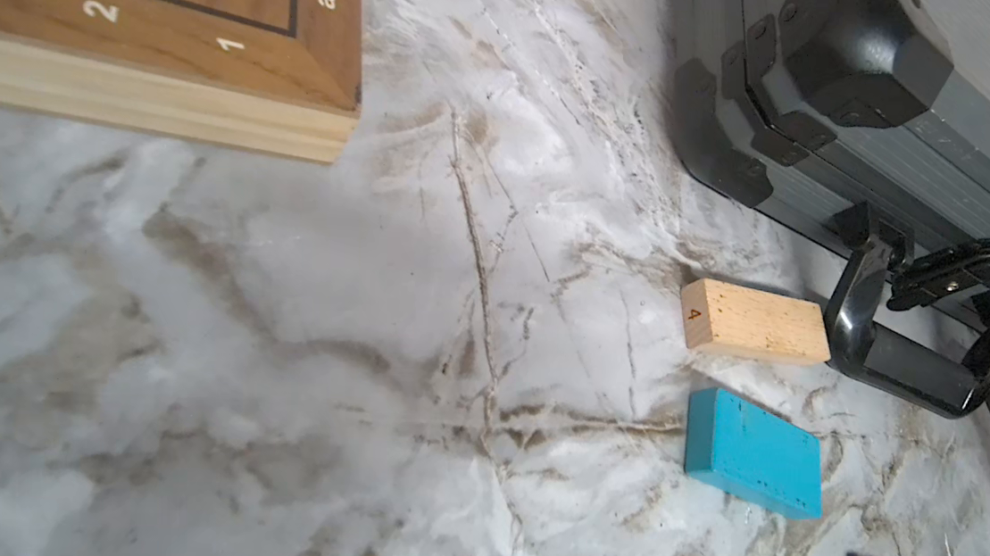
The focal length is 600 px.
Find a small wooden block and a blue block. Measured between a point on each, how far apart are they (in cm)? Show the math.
Small wooden block: at (746, 323), depth ≈ 24.3 cm
Blue block: at (752, 452), depth ≈ 22.1 cm
Difference across the image ≈ 4.2 cm
Depth difference = 24.3 − 22.1 = 2.2 cm
Straight-line distance = √(difference across the image² + depth difference²) = √(4.2² + 2.2²) = 4.7 cm
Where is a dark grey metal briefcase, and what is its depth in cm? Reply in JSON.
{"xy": [894, 62], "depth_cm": 20.7}
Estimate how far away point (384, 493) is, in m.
0.161
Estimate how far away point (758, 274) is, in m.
0.282
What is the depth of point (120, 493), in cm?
13.1
